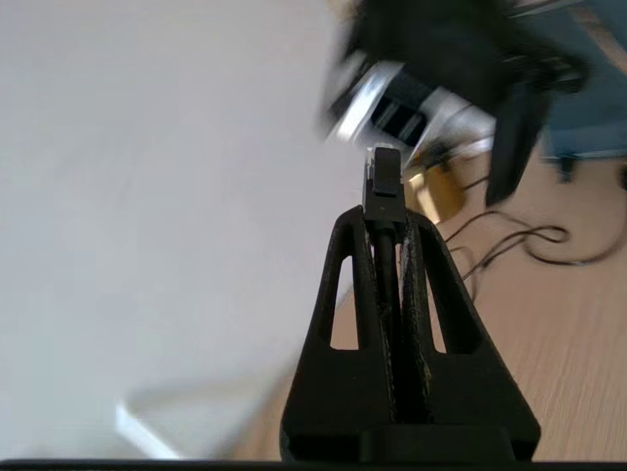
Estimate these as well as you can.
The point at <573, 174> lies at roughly 62 cm from the camera.
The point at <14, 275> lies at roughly 40 cm from the camera.
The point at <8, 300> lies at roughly 39 cm from the camera.
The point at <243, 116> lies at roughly 55 cm from the camera.
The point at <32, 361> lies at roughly 40 cm from the camera.
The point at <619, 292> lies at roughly 44 cm from the camera.
